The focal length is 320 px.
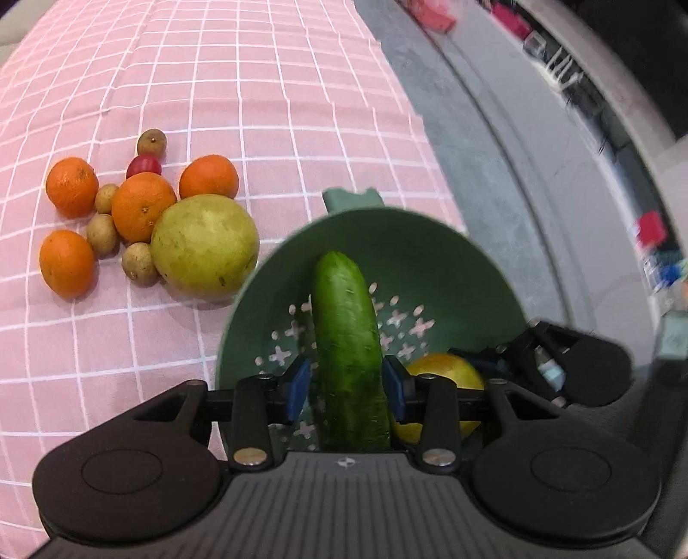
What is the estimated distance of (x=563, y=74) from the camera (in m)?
1.036

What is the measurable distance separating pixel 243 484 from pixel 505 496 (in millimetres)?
49

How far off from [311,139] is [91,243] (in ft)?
0.679

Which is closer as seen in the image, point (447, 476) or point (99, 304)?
point (447, 476)

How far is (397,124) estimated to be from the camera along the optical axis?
32.2cm

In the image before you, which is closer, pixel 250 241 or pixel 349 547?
pixel 349 547

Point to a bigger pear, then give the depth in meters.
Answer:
(204,245), 0.155 meters

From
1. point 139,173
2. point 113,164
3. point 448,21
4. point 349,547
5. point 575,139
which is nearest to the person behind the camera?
point 349,547

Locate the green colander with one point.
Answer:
(413,241)

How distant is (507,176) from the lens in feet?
3.504

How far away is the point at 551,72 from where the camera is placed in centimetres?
107.3

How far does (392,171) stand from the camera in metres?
0.296

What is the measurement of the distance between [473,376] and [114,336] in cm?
23.3

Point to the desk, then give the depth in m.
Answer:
[215,86], 0.255 m

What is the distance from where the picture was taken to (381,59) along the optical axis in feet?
1.189

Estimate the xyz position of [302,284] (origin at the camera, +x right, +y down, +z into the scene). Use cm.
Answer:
(-2.4, -0.2, 18.6)

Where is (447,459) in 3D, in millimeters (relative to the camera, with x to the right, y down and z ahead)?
(22, 37, 60)

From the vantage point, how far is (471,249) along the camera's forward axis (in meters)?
0.196

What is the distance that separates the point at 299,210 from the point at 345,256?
0.089 m

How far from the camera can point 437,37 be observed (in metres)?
1.352
